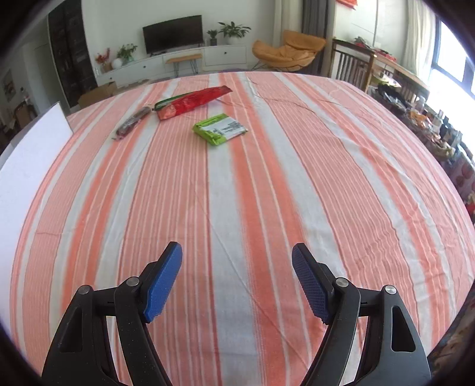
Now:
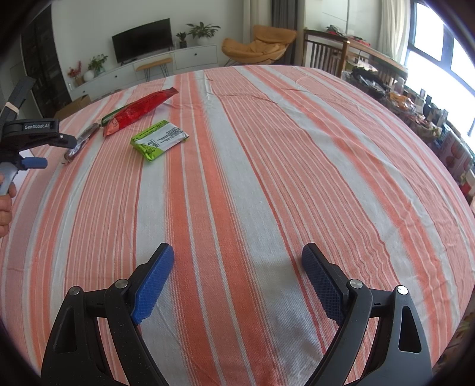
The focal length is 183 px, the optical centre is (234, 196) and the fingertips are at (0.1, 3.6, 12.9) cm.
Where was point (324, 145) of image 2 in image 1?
[353, 152]
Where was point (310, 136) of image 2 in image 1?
[342, 144]
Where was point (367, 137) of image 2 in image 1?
[387, 150]
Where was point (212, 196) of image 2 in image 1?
[274, 180]
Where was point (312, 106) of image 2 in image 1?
[344, 119]
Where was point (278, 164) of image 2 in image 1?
[320, 162]
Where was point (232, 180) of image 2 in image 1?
[288, 170]
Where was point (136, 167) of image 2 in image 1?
[200, 149]
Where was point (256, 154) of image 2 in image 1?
[304, 153]
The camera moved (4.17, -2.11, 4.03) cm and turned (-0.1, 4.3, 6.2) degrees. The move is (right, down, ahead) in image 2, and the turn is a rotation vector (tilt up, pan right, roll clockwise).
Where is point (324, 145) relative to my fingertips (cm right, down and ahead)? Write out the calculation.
In image 1: (353, 152)
Lens distortion: too large to triangulate
Estimated depth ≈ 18.6 cm
Right of the camera ≈ 10.3 cm
Down from the camera ≈ -5.8 cm
From the fingertips = (right, down, depth) − fingertips = (10.3, -5.8, 18.6) − (0.1, 3.6, 12.9) = (10.2, -9.4, 5.7) cm
Would the fingertips close on that exact spot? no
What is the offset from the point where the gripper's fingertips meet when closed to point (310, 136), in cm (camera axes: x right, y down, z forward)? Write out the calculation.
In image 1: (342, 144)
Lens distortion: too large to triangulate
Estimated depth ≈ 19.6 cm
Right of the camera ≈ 8.9 cm
Down from the camera ≈ -7.1 cm
From the fingertips = (right, down, depth) − fingertips = (8.9, -7.1, 19.6) − (0.1, 3.6, 12.9) = (8.8, -10.7, 6.7) cm
Would the fingertips close on that exact spot? no
